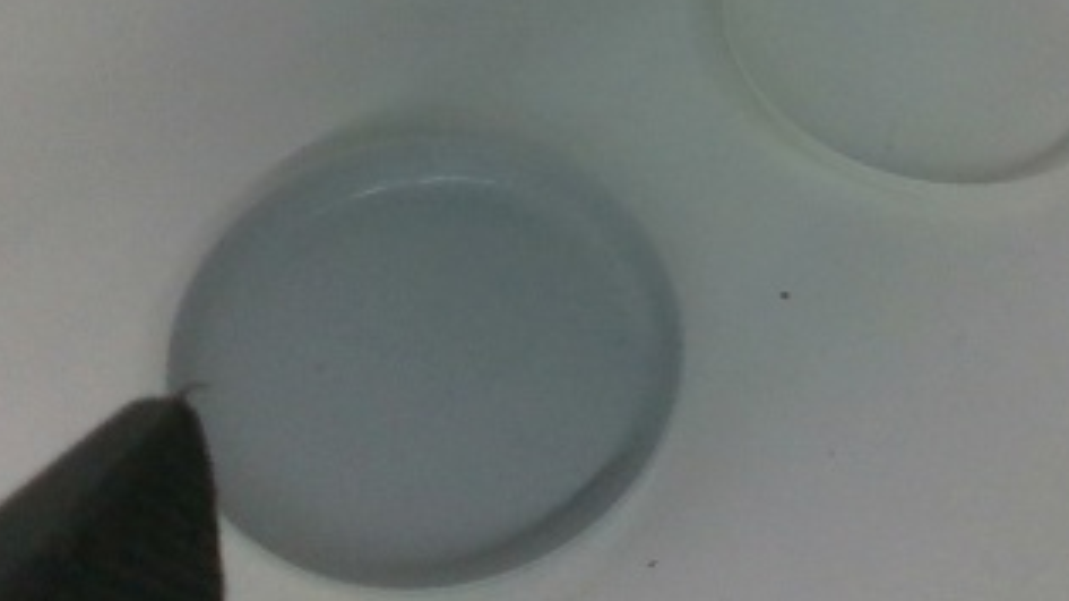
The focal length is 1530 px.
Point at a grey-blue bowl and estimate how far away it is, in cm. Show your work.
Pixel: (425, 341)
Endpoints: (250, 534), (595, 188)
Apparent size = √((595 − 250)² + (534 − 188)²) = 489 px
True size ≈ 19.3 cm
Depth = focal length × true size / apparent size = 1530 × 19.3 / 489 = 60.4 cm
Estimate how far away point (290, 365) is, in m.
0.60
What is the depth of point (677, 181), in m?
0.65
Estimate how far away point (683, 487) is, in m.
0.56
